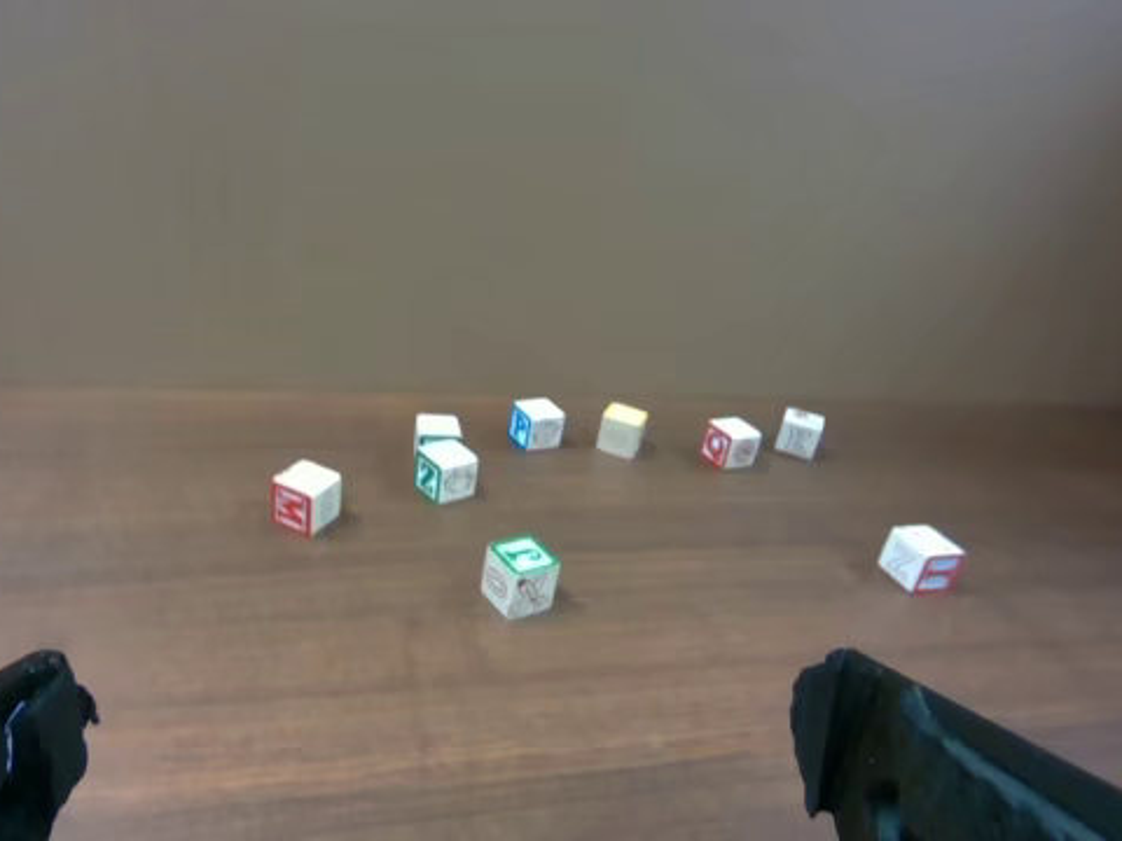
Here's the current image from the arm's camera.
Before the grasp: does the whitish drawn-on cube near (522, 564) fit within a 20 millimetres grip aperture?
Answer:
nope
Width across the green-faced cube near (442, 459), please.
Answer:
3.8 centimetres
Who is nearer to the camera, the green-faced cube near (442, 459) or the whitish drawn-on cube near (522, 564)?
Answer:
the whitish drawn-on cube
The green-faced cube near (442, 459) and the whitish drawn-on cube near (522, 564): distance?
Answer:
11.4 centimetres
